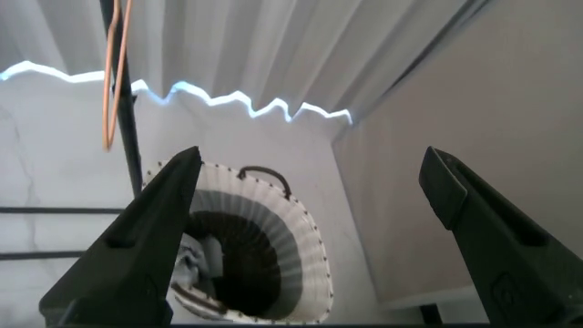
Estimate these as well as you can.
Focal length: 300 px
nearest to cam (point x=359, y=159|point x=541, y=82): Point x=541, y=82.
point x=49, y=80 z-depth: 115.3 centimetres.
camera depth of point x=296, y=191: 132.8 centimetres.
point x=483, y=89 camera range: 90.8 centimetres.
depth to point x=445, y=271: 97.3 centimetres.
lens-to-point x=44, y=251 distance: 90.2 centimetres.
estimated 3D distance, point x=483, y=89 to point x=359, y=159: 58.1 centimetres.
